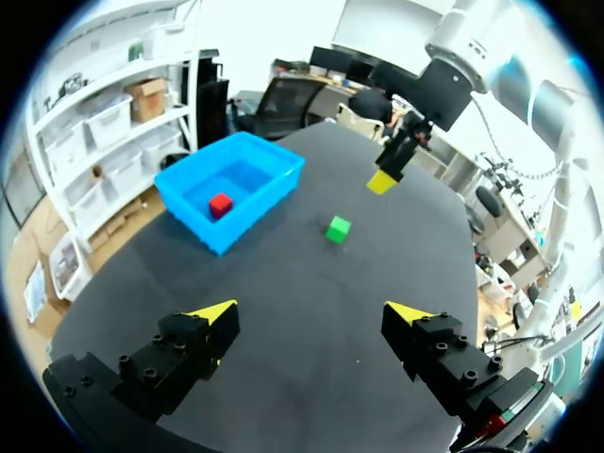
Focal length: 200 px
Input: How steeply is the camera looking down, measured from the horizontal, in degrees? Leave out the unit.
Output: 47
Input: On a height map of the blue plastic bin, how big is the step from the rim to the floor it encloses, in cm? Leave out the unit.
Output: 6.8
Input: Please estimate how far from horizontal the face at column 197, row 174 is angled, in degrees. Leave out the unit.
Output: 85
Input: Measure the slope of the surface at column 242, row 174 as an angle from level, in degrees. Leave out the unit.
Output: 2
